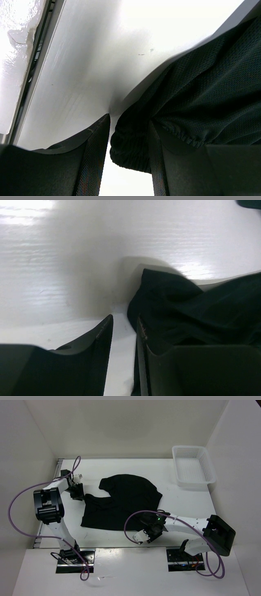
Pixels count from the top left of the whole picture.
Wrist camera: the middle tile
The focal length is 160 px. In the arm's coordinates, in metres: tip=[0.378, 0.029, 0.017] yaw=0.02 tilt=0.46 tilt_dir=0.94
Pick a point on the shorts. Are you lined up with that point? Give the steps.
Shorts: pixel (183, 306)
Going straight down, the gripper lands at: (122, 313)
Offset right in the picture ≈ 0.063 m
Offset up in the picture ≈ 0.002 m
Picture right, in the arm's axes = (cos(yaw), sin(yaw)) = (cos(0.02), sin(0.02)) = (1.000, 0.020)
Picture up, in the arm's axes = (-sin(yaw), cos(yaw)) = (-0.020, 1.000)
Move = offset right × picture right + offset up × picture up = 0.063 × (1.000, 0.020) + 0.002 × (-0.020, 1.000) = (0.063, 0.003) m
Goal = tip + move = (0.378, 0.029) + (0.063, 0.003) = (0.441, 0.032) m
Length of the move = √(0.063² + 0.003²) = 0.063 m
Lined up (within 0.02 m)? 0.063 ≥ 0.02, so no
